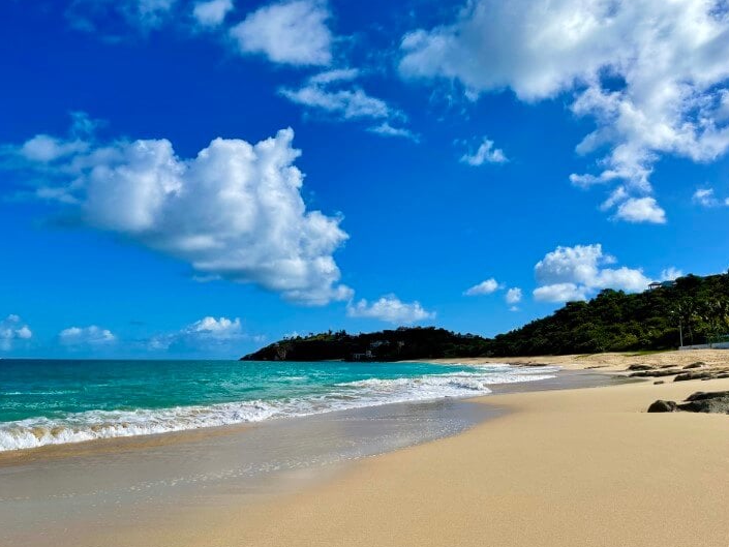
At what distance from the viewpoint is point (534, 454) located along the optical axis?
780cm

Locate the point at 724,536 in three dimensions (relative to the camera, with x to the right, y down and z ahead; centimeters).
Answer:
(283, 207, 411)

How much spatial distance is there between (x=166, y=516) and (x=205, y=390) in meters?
25.2

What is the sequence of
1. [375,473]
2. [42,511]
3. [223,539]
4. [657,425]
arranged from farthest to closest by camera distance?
[657,425], [375,473], [42,511], [223,539]

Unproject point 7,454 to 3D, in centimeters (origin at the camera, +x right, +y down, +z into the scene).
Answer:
(-723, 368, 1070)

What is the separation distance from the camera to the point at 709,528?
4.27m

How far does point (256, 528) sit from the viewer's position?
192 inches

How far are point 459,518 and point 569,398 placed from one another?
15442 mm

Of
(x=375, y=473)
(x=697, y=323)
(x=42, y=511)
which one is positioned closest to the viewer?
(x=42, y=511)

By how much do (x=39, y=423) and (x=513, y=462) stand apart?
530 inches

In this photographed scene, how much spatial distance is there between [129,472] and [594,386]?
84.1 ft

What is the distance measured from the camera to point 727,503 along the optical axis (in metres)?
4.90

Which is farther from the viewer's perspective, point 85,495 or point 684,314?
point 684,314

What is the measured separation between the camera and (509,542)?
421 centimetres

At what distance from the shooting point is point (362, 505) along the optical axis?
5.52 metres

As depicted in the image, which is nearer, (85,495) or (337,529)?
(337,529)

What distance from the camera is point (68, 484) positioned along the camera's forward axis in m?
7.41

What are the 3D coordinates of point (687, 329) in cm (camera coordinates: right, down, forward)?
(4584, 801, 7415)

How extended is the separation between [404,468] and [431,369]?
225 feet

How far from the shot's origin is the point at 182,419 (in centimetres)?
1555

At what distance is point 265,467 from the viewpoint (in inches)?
316

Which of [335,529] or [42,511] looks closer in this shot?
[335,529]

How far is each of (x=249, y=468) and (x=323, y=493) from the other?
7.47ft
